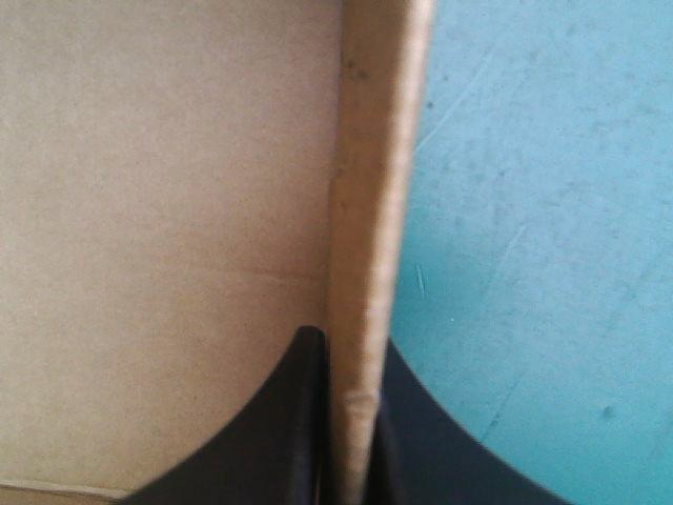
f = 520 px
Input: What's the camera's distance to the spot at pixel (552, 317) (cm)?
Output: 16.9 cm
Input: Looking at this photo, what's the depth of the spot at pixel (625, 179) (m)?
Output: 0.162 m
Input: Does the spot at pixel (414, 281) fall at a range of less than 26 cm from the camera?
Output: Yes
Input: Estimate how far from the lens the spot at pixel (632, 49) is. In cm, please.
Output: 15.7 cm
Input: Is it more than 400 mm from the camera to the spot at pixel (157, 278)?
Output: No
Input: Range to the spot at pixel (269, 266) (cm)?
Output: 16.6 cm
